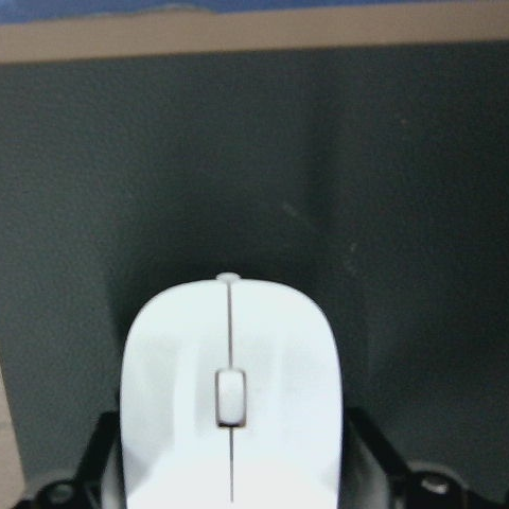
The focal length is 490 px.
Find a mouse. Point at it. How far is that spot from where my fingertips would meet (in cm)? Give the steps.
Where the fingertips would meet: pixel (230, 432), depth ~ 16.0 cm
Mouse: pixel (230, 398), depth ~ 13.4 cm
Ahead = object depth - fingertip depth = 13.4 - 16.0 = -2.6 cm
Right of the fingertips ~ -0.2 cm
Down from the fingertips ~ -1.9 cm
Straight-line distance = sqrt(ahead**2 + right**2 + down**2) = sqrt((-2.6)**2 + (-0.2)**2 + (-1.9)**2) = 3.2 cm
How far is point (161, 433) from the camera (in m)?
0.133
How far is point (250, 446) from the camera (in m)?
0.134
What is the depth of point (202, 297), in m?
0.135
